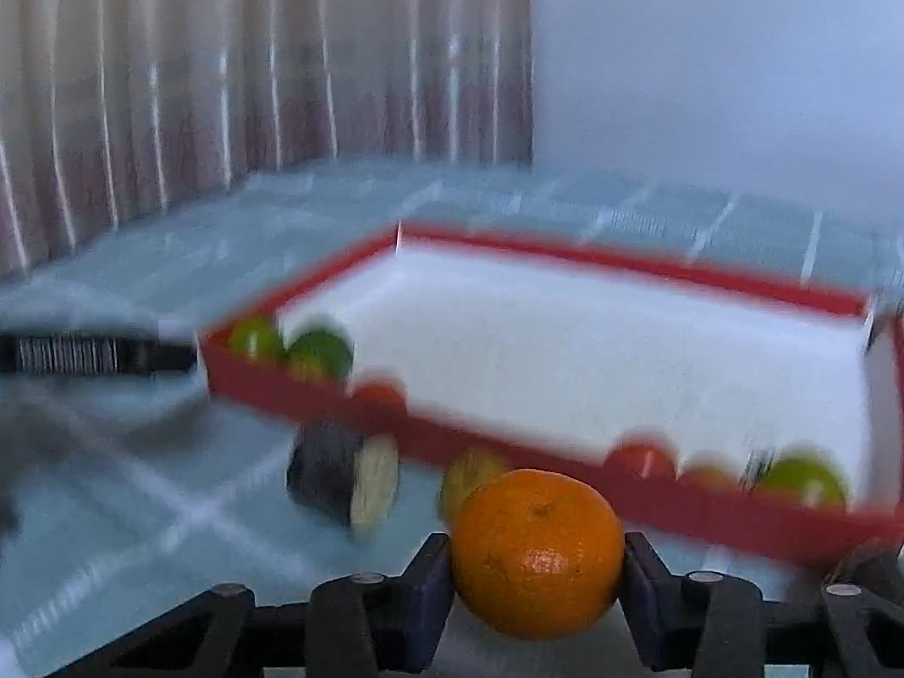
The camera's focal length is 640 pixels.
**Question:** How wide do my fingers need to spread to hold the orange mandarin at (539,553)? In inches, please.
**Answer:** About 1.2 inches across.

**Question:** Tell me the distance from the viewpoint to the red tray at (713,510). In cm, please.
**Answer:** Estimated at 19.9 centimeters.

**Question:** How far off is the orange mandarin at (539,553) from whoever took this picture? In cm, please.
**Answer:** The camera is 10.4 centimeters from the orange mandarin at (539,553).

